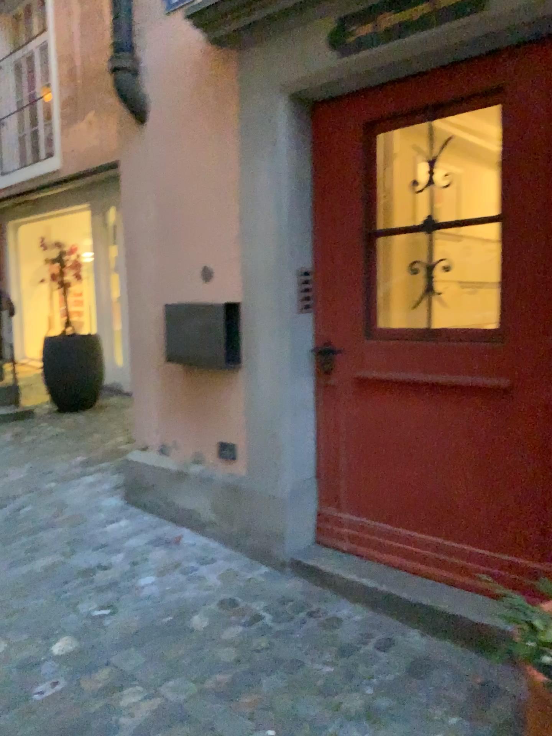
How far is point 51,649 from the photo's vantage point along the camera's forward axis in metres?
2.03

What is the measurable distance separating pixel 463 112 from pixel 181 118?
4.31 feet

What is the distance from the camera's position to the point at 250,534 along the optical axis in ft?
8.89

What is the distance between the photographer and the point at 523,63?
78.2 inches

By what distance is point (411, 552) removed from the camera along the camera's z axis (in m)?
2.41

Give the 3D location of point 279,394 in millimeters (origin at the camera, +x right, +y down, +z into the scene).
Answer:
(17, 143, 2574)

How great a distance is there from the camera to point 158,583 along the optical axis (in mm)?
2453

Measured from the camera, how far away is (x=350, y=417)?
2586 mm

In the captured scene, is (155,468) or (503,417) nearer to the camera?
(503,417)

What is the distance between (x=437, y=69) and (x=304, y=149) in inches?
24.3

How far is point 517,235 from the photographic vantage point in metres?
2.03

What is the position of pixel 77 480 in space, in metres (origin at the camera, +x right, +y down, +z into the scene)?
(-1.15, 0.70, 3.58)

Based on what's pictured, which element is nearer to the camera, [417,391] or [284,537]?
[417,391]

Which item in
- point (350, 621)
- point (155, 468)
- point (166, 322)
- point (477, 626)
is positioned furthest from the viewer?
point (155, 468)

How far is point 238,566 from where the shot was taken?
2617 millimetres

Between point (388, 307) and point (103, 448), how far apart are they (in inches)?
83.2

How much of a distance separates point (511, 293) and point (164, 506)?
1.95m

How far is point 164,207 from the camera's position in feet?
9.74

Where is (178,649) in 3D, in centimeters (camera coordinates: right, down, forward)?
(-32, 96, 204)

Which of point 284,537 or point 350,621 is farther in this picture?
point 284,537

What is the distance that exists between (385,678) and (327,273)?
5.03 feet

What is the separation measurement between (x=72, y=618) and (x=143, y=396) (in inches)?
48.4

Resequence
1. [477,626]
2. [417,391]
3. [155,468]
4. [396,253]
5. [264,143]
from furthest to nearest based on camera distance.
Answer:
[396,253], [155,468], [264,143], [417,391], [477,626]
